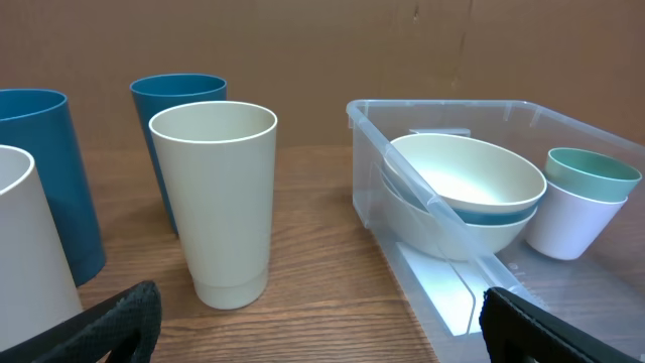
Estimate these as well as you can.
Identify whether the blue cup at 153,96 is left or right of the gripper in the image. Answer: left
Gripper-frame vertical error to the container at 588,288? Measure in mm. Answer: 174 mm down
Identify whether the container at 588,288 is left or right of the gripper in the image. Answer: right
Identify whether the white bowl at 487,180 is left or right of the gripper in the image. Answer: right
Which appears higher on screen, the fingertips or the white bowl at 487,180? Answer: the white bowl at 487,180
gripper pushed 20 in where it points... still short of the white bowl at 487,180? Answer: no
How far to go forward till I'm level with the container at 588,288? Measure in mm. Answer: around 183 mm
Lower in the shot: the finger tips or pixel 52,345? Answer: pixel 52,345
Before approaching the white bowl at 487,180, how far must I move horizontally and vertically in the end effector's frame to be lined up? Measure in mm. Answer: 201 mm right; 103 mm down
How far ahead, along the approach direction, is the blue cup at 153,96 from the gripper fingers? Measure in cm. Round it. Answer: around 22 cm
